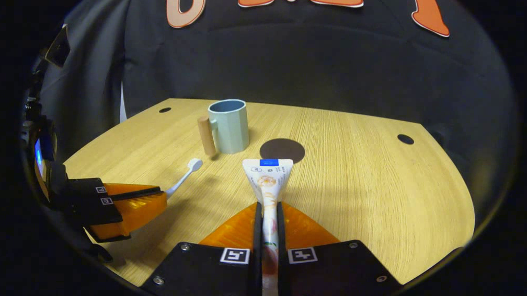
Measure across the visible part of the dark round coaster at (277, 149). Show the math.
Real span ≈ 9.0 cm
Edge pixels: (261, 146), (305, 152)
Apparent span = √((305 − 261)² + (152 − 146)²) = 44 px
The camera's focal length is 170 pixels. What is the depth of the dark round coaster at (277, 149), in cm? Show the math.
Depth = focal length × real span ÷ apparent span = 170 × 9.0 ÷ 44 = 34.8 cm
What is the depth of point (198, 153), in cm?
33.0
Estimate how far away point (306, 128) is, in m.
0.407
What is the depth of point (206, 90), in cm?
62.3
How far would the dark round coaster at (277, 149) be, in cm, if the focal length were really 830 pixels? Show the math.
Depth = focal length × real span ÷ apparent span = 830 × 9.0 ÷ 44 = 169.8 cm
